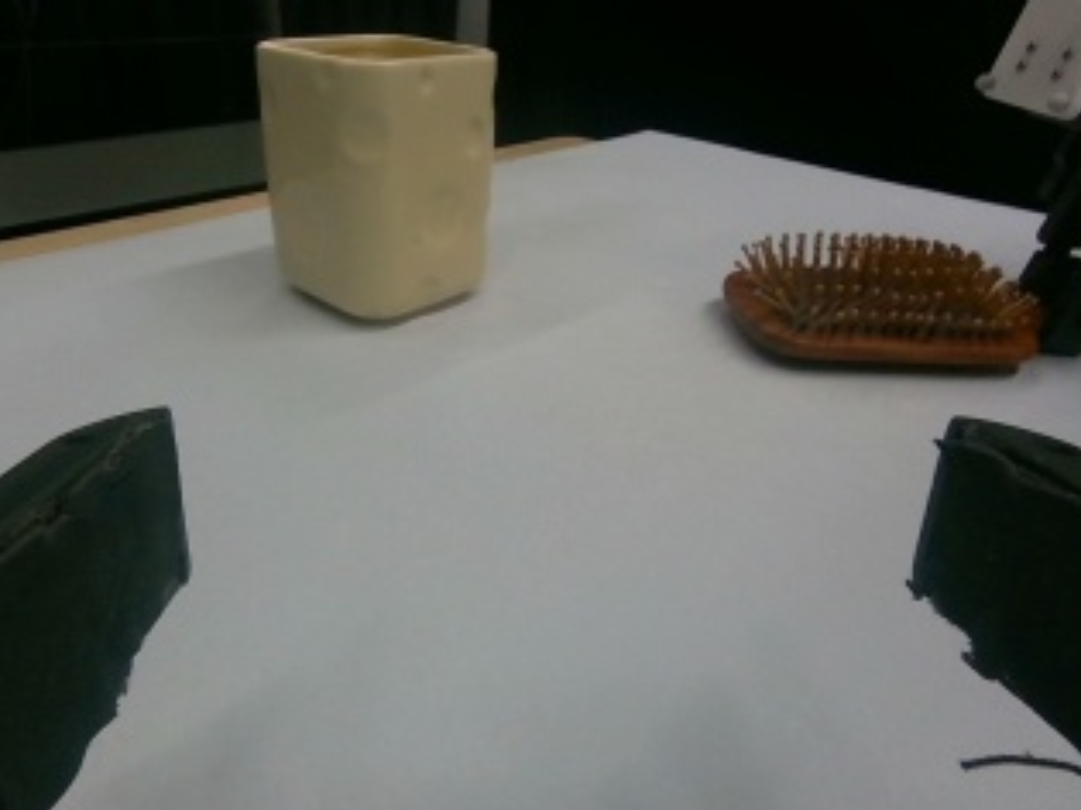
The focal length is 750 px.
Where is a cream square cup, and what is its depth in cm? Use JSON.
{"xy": [375, 101], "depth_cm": 28.3}
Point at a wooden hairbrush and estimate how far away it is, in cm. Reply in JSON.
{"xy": [842, 300], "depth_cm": 32.6}
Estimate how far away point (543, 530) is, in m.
0.222
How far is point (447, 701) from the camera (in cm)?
17.0
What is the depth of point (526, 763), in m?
0.158
